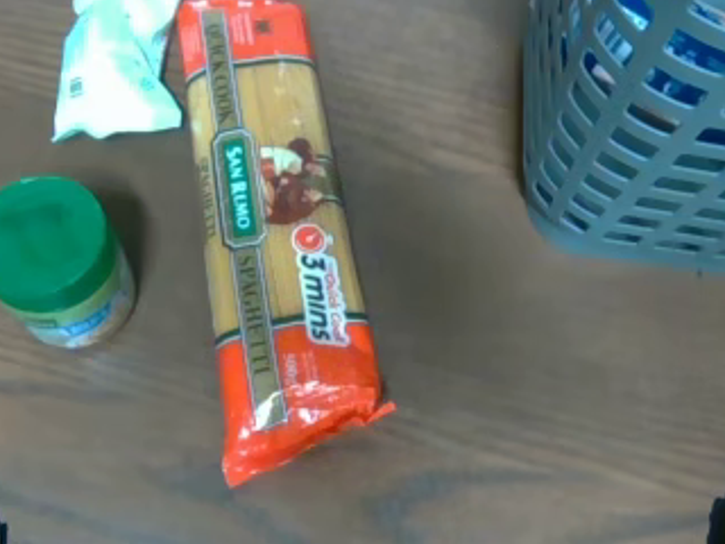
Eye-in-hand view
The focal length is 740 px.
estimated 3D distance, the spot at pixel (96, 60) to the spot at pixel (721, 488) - 18 inches
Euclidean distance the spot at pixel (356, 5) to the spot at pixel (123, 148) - 8 inches
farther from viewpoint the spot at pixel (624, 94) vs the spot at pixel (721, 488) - The spot at pixel (721, 488)
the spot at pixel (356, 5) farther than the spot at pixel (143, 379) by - 5 inches
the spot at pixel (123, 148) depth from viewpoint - 18 inches
